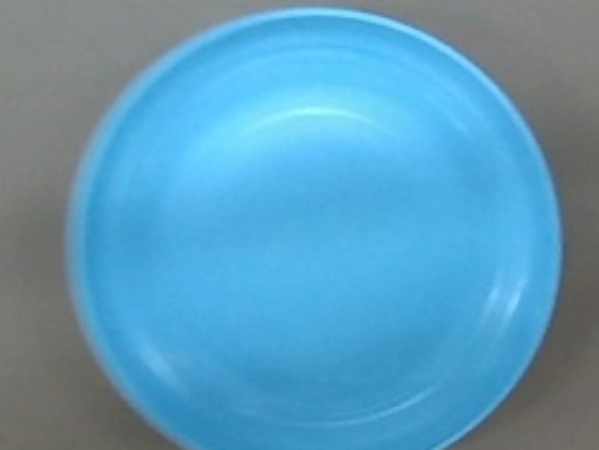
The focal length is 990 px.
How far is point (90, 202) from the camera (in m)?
0.39
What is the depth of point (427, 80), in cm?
39.5
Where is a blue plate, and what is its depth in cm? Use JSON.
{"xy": [315, 235], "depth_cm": 41.7}
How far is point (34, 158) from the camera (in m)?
0.41
